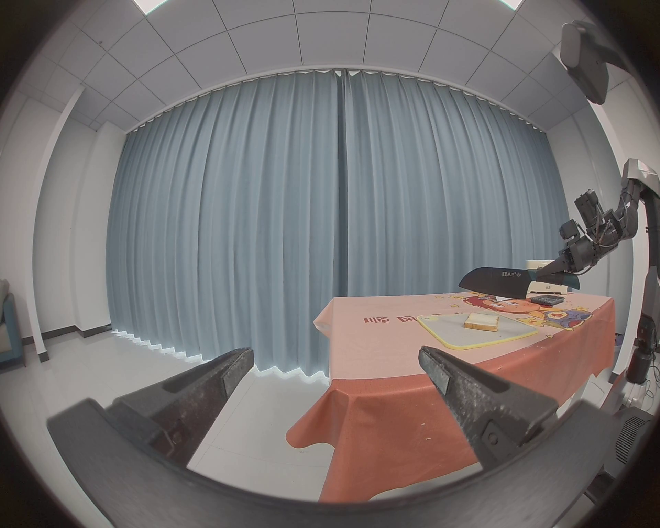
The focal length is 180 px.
Let me know the depth of the spot at pixel (374, 274).
[A] 0.85 metres [B] 1.24 metres
[B]
Could you estimate how far the spot at pixel (470, 157) is from the camera?
[A] 0.57 metres [B] 1.18 metres [C] 2.47 metres [D] 0.27 metres
[B]
camera to the spot at pixel (482, 232) distance pls
[A] 0.80 metres [B] 1.19 metres
[B]
